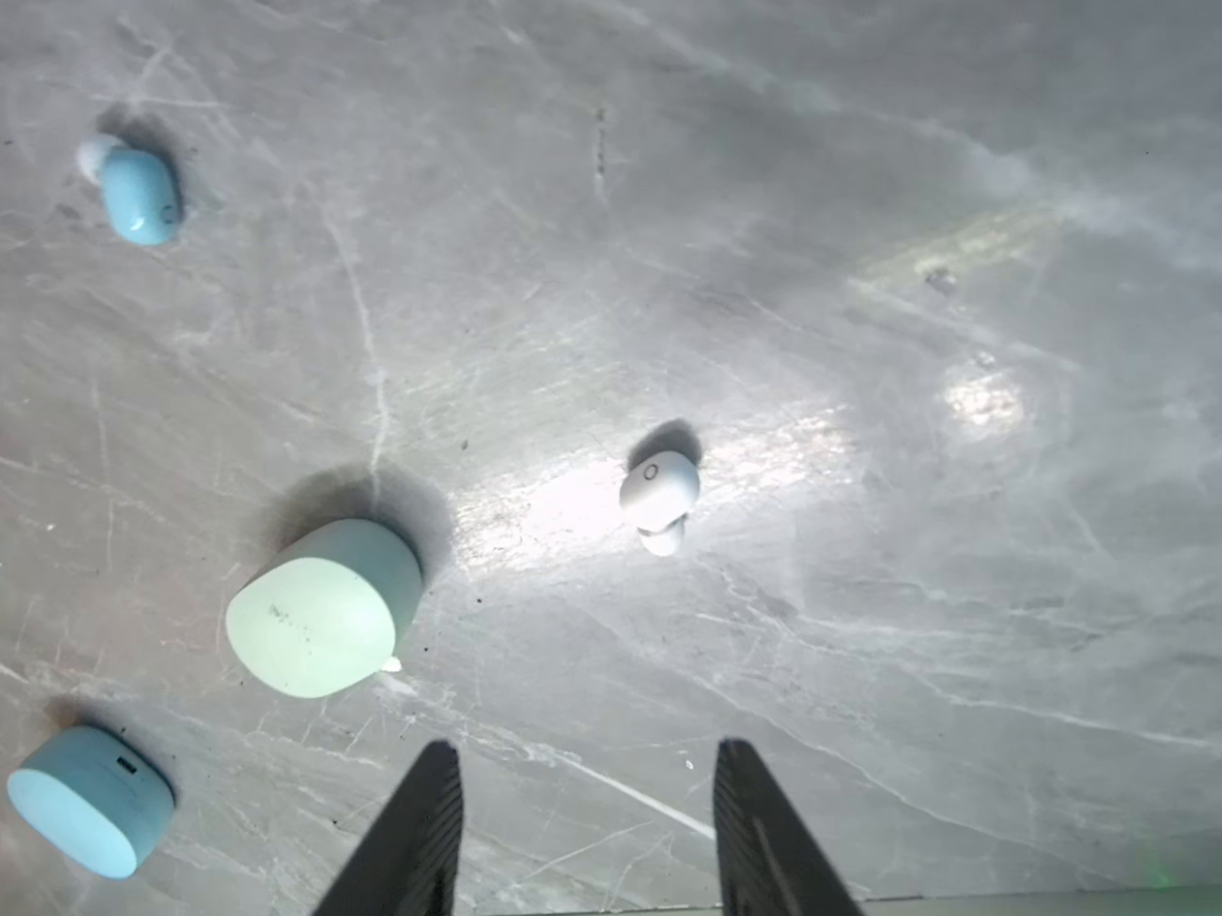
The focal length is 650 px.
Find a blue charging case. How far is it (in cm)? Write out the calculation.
Position in the image: (88, 793)
Endpoints: (36, 750), (153, 847)
Apparent size = √((153 - 36)² + (847 - 750)²) = 152 px
True size ≈ 5.7 cm
Depth = focal length · true size / apparent size = 650 · 5.7 / 152 = 24.4 cm
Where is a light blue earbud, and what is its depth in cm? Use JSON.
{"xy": [134, 175], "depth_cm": 15.7}
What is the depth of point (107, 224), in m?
0.18
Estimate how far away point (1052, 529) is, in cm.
15.7
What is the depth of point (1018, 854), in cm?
19.8
